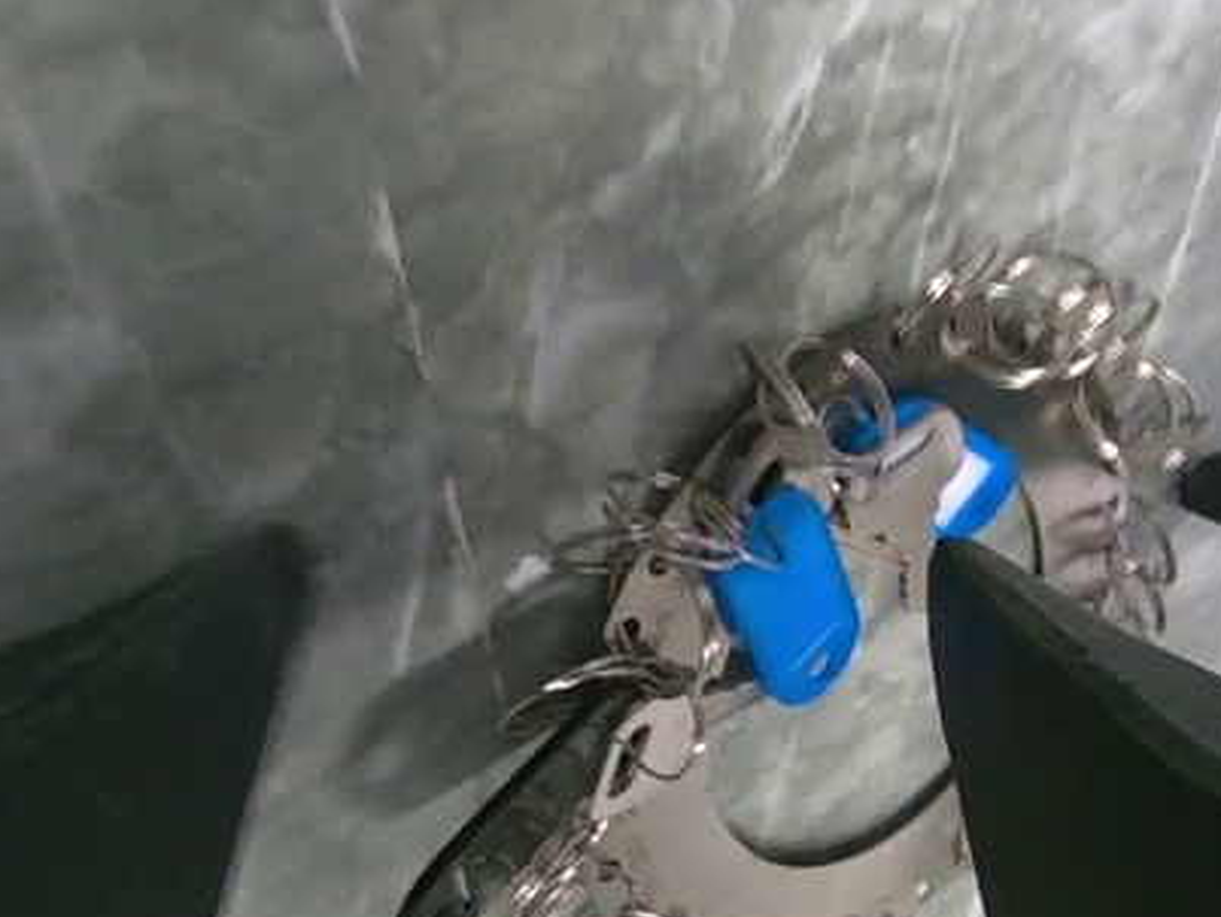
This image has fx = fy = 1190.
Grasp planning: width of the blue key at pixel x=794, y=608 (cm)? Number only.
2.2
what is distance of the blue key at pixel x=794, y=608 to the camera
In cm, please. Number only.
19.2
